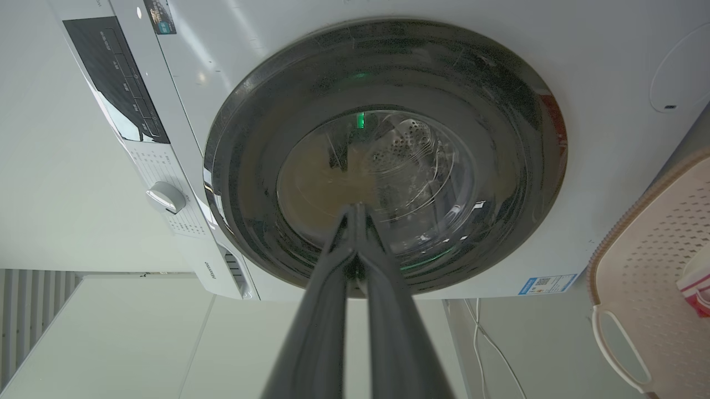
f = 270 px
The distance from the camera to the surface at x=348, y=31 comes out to twenty-eight centimetres.
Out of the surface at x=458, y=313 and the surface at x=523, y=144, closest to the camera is the surface at x=523, y=144.
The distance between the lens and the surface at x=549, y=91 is thirty-two centimetres.
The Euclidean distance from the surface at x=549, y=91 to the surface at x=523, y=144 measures seven centimetres.
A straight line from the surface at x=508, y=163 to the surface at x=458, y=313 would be one hundred twenty-two centimetres long.
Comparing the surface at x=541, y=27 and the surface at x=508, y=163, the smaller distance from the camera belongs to the surface at x=541, y=27.
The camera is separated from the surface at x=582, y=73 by thirty-three centimetres.
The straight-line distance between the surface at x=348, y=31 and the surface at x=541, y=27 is twenty-two centimetres.
